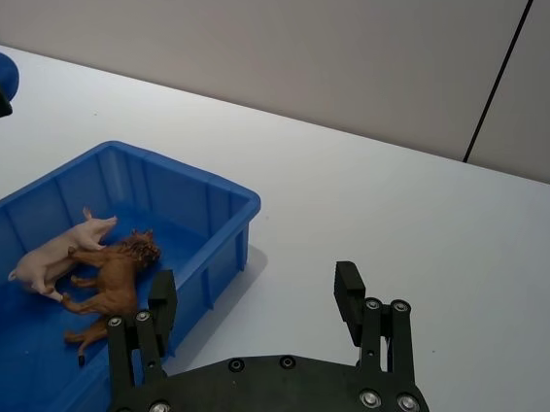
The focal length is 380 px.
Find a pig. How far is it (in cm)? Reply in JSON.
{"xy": [39, 268], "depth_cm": 29.7}
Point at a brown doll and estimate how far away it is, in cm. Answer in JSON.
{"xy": [121, 260], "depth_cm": 31.7}
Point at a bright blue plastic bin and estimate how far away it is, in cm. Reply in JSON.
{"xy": [3, 356], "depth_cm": 27.1}
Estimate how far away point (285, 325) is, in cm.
30.0
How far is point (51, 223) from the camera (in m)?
0.341
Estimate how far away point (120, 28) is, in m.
0.666
